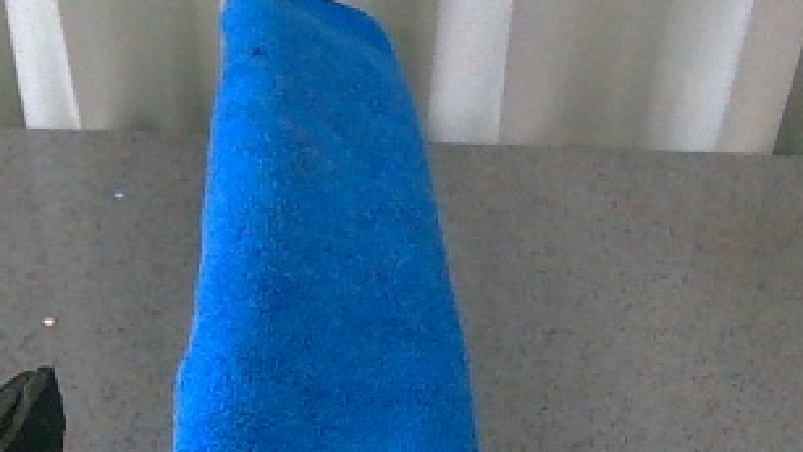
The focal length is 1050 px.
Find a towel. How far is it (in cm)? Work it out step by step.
Position in the image: (324, 308)
Edges: (189, 331), (462, 335)
Size in the image = sqrt((462 - 189)^2 + (335 - 331)^2) = 273 px
Real size ≈ 9.5 cm
Depth = focal length * real size / size in the image = 1050 * 9.5 / 273 = 36.5 cm
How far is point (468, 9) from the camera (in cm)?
67.9
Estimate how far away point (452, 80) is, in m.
0.717
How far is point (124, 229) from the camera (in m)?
0.627
